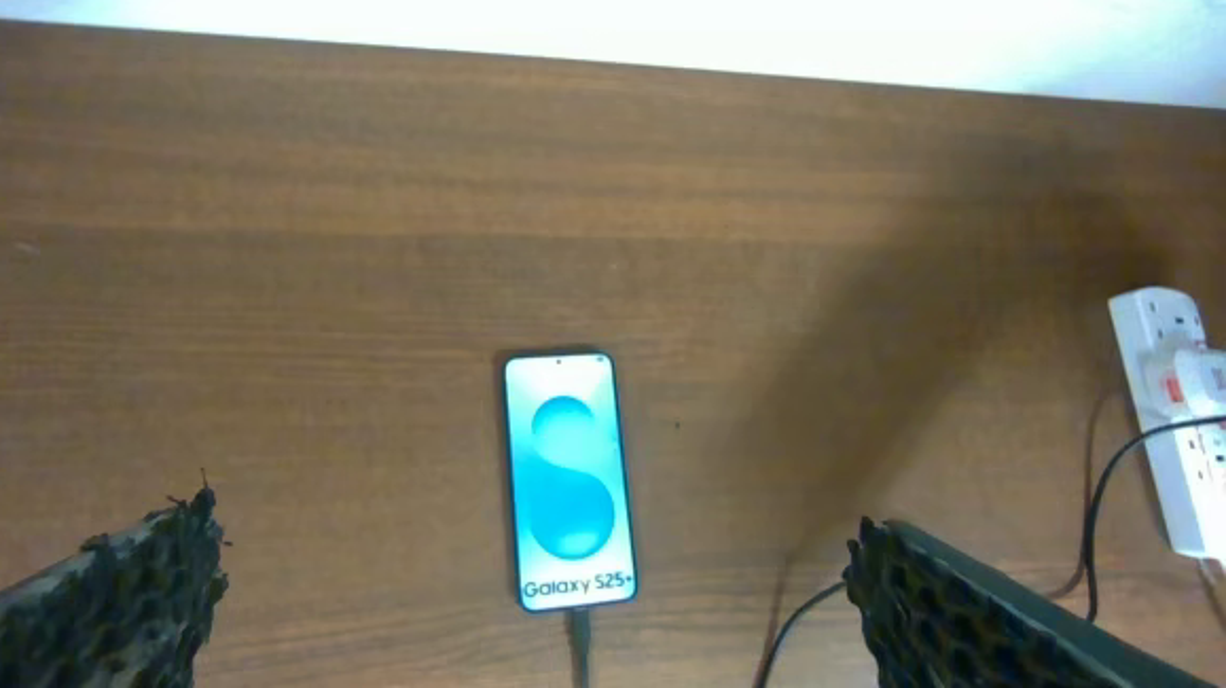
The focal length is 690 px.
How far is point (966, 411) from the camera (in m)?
0.522
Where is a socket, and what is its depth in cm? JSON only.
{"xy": [1157, 320], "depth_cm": 54.9}
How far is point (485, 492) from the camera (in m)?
0.438
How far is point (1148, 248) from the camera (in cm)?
60.4
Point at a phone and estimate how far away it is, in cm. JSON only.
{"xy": [570, 479], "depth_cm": 44.3}
